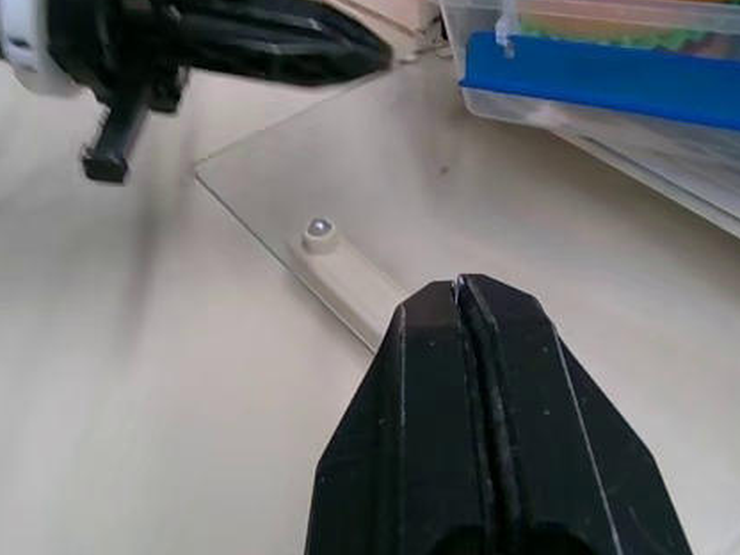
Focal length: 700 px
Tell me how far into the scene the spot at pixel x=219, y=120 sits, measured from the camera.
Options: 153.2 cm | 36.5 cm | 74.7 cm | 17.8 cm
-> 36.5 cm
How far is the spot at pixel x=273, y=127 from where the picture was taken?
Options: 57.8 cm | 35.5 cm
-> 35.5 cm
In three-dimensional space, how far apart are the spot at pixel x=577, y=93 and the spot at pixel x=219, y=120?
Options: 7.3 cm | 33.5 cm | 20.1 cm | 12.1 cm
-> 20.1 cm
